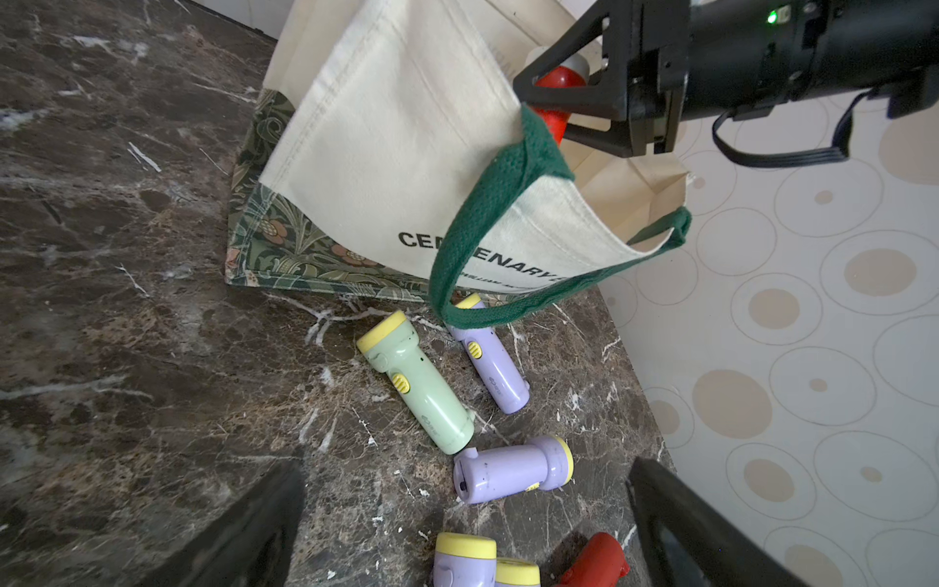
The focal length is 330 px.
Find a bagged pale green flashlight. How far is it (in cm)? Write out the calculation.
Pixel: (389, 347)
Endpoints: (377, 325), (466, 444)
Size in pixels = sqrt((466 - 377)^2 + (444 - 325)^2) = 149 px
Actual size ≈ 11.8 cm
Distance = focal length * actual size / size in pixels = 330 * 11.8 / 149 = 26.1 cm
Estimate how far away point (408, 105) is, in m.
0.145
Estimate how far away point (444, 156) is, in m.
0.151
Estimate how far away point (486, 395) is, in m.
0.352
